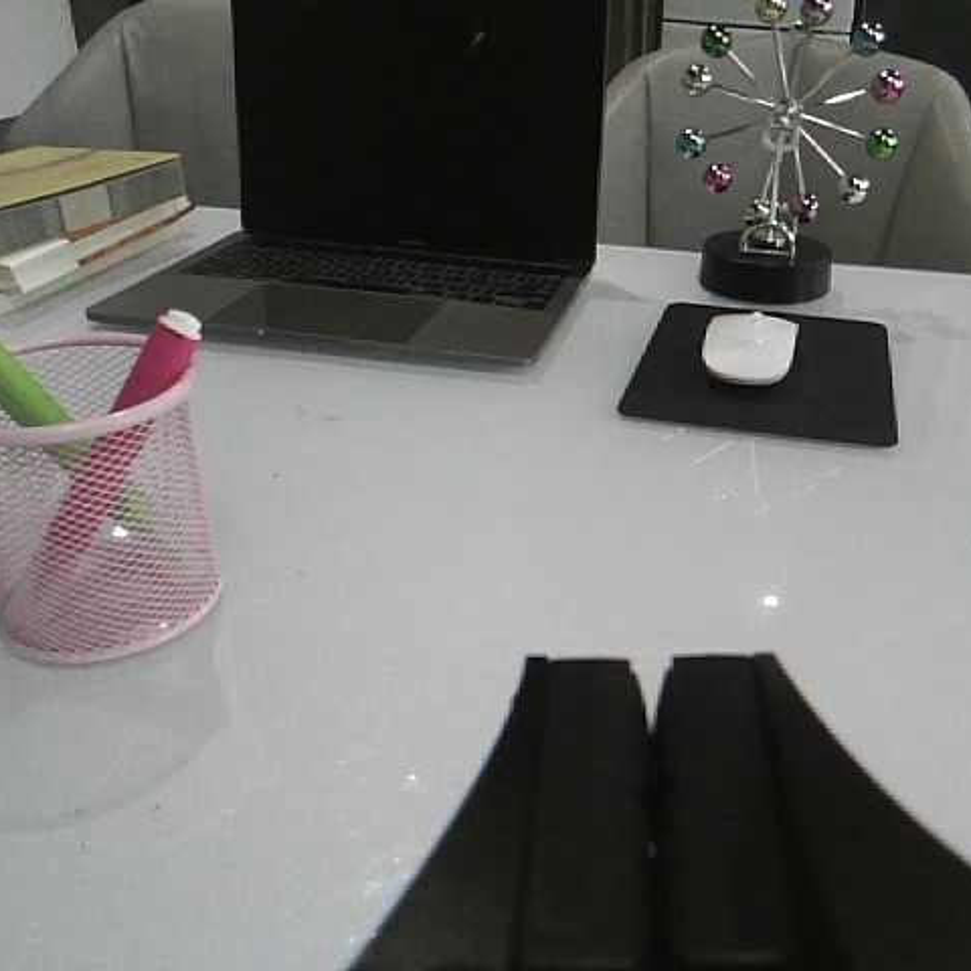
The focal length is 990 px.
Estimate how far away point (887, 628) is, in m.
0.417
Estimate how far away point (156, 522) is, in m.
0.373
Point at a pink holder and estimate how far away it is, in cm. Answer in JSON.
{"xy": [104, 541], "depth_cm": 36.1}
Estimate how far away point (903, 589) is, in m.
0.441
